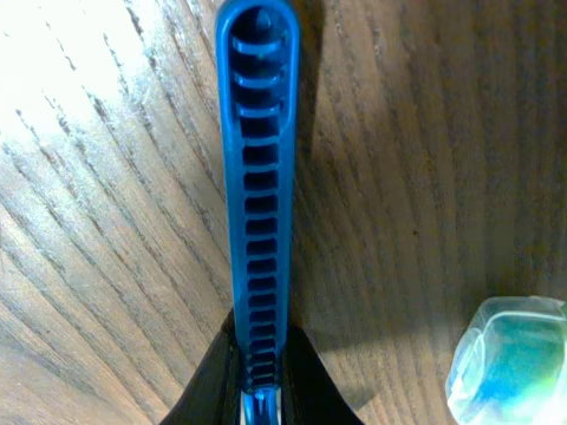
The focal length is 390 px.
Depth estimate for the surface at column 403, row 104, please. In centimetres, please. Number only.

6.6

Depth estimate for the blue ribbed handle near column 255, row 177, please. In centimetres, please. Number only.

6.8

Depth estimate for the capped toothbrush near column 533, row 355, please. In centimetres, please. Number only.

8.4

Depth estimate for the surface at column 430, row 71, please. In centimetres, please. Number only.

6.4

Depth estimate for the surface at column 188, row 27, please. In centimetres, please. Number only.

5.6

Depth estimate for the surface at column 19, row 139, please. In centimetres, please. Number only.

6.3

